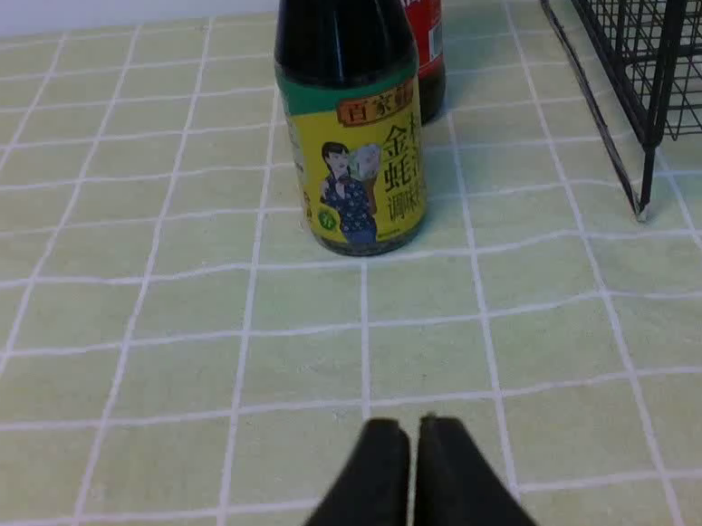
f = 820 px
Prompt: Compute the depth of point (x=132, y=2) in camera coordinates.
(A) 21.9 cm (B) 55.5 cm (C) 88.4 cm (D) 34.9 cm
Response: B

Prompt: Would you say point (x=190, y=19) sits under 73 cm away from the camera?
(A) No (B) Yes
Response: B

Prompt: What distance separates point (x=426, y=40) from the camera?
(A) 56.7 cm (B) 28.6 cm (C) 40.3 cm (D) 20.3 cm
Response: C

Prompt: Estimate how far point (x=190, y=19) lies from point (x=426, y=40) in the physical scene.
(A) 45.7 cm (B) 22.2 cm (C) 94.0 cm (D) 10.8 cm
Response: B

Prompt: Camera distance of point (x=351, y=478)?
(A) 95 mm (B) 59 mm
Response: A

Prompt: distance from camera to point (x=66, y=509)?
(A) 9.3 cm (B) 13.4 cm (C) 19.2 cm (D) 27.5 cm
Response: D

